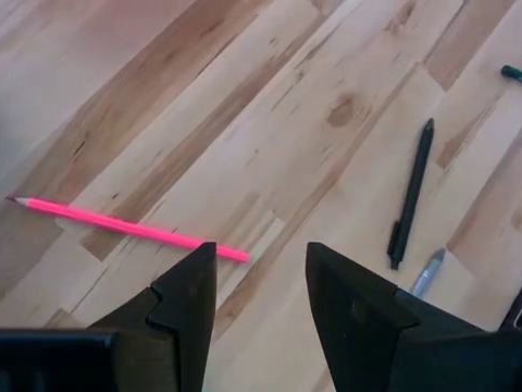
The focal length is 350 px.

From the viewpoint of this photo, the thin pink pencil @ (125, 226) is 248 mm away.
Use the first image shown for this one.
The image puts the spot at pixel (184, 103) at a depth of 274 mm.
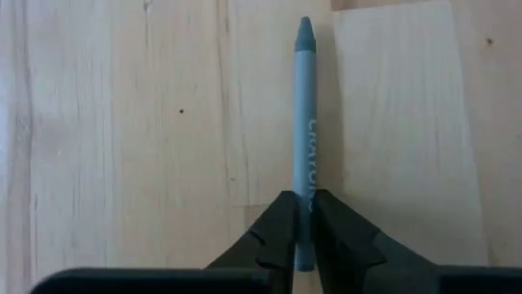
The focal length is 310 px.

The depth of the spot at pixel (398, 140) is 93 mm.
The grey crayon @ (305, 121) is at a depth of 93 mm.
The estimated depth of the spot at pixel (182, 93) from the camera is 106 mm.
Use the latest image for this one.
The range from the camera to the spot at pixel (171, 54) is 108 mm.
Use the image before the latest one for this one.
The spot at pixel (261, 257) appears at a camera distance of 283 mm.
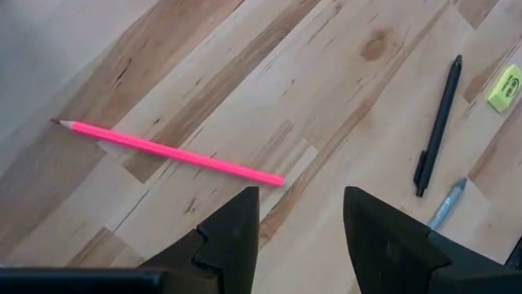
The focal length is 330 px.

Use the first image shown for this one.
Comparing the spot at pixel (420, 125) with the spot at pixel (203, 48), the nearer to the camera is the spot at pixel (203, 48).
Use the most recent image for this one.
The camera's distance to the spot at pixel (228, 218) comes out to 81 mm.
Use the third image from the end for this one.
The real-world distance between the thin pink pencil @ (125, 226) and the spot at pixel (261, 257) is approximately 107 mm.
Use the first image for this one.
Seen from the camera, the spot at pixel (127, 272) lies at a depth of 250 mm.
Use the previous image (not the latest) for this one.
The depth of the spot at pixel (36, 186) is 113 mm.
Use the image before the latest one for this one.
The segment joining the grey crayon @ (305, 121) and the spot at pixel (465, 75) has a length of 51 mm.
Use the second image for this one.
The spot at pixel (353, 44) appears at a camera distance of 97 mm.
